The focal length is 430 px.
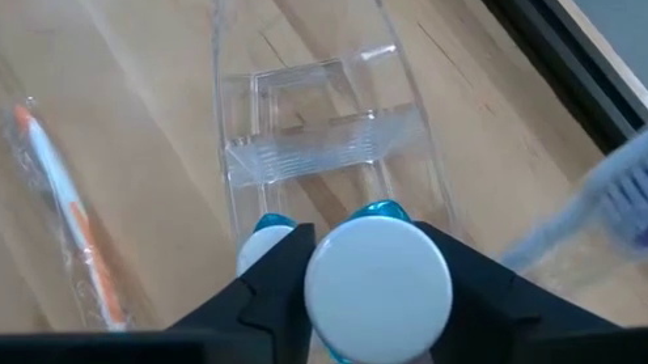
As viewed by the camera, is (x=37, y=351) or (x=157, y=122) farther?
(x=157, y=122)

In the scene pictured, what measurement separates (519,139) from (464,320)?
166mm

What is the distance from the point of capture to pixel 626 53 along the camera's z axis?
0.713ft

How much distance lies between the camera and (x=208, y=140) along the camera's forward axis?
21.2 cm

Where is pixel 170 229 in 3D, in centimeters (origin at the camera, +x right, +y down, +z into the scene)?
(-7.4, 2.3, 20.5)

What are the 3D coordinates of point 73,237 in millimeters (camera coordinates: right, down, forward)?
(-120, 27, 203)

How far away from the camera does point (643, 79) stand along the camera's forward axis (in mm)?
219

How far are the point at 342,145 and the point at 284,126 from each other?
0.101 feet

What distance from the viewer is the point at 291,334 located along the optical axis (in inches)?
2.75

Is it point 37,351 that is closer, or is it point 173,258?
point 37,351

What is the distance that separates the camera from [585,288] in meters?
0.204

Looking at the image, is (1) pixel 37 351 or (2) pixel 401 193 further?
(2) pixel 401 193

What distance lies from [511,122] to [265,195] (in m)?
0.130

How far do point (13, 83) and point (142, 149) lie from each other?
0.077 metres

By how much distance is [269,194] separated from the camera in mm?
208

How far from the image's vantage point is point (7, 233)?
7.99 inches

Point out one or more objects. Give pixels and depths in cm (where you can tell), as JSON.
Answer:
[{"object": "clear plastic holder", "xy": [318, 138]}, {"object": "white blue-capped tube", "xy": [377, 283], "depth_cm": 6.7}]

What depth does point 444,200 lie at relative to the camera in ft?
0.687
